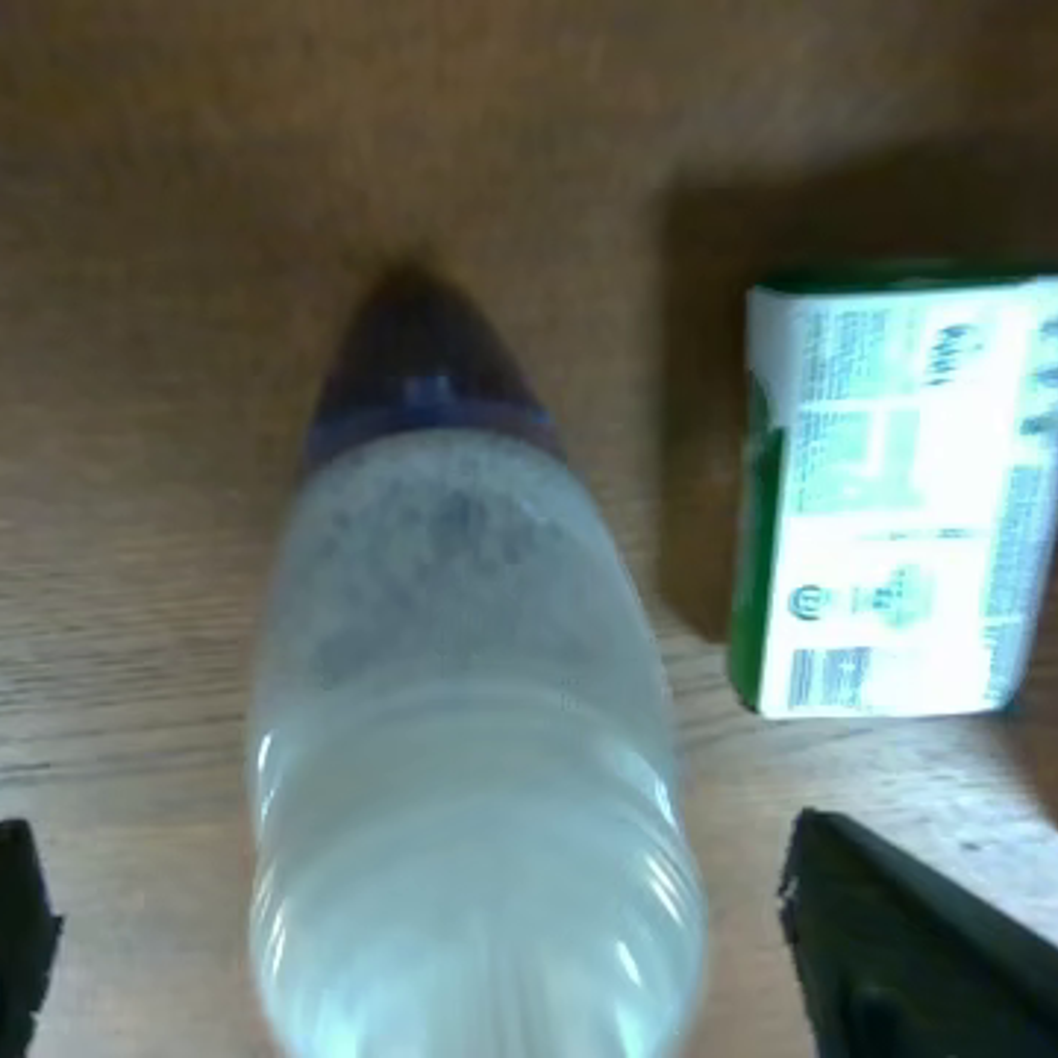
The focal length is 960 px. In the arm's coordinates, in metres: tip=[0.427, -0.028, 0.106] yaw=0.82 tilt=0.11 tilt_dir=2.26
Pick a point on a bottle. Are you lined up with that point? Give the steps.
Bottle: at (471, 706)
Going straight down, the gripper lands at: (420, 869)
Gap right in the picture ≈ 0.005 m
Gap up in the picture ≈ 0.018 m
Picture right, in the arm's axes = (cos(yaw), sin(yaw)) = (cos(0.82), sin(0.82)) = (0.682, 0.731)
Picture up, in the arm's axes = (-sin(yaw), cos(yaw)) = (-0.731, 0.682)
Move = gap right × picture right + gap up × picture up = 0.005 × (0.682, 0.731) + 0.018 × (-0.731, 0.682) = (-0.010, 0.016) m
Goal = tip + move = (0.427, -0.028) + (-0.010, 0.016) = (0.417, -0.012) m
Length of the move = √((-0.010)² + 0.016²) = 0.019 m
Lined up (within 0.02 m)? 0.019 < 0.02, so yes
